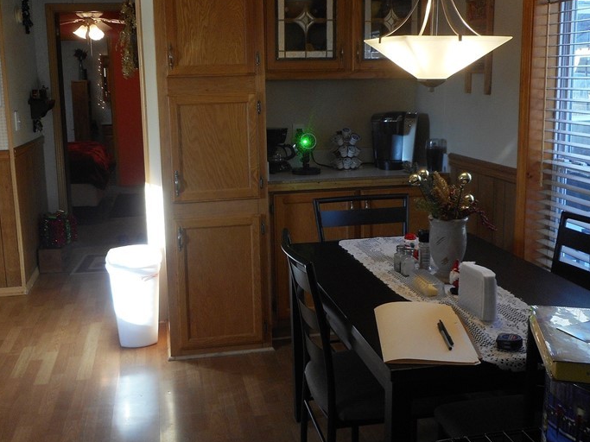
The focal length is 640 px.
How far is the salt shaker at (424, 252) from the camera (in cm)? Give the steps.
Opposite edges: (423, 229), (424, 269)
Physical size ≈ 14.2 cm
Size in the image = √((424 - 423)² + (269 - 229)²) = 40 px
Depth = focal length × physical size / size in the image = 640 × 14.2 / 40 = 227.2 cm
